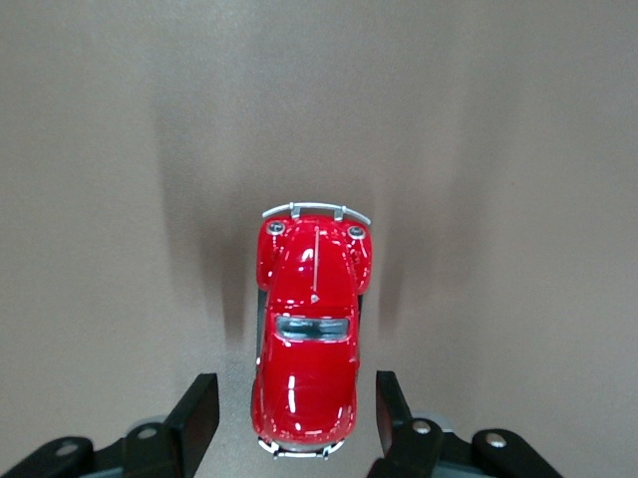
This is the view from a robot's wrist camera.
Prompt: Camera-wise, the toy near (310, 340) or the surface at (225, 221), which is closer?
Response: toy near (310, 340)

Prompt: Find the distance between the surface at (245, 181) and the toy near (310, 340). [cm] Just the number.
Response: 7.0

Prompt: camera to the surface at (486, 411) distance pls
[cm] Just the number.
Response: 19.5

Prompt: The surface at (610, 158) and the surface at (117, 245): distance (cm)? Just the number.
Response: 22.0

Prompt: Depth to the surface at (46, 175), please. [cm] Just the number.
Response: 15.5

Prompt: What's the camera's distance to the surface at (610, 158) (cm)? Just the number.
Response: 17.1

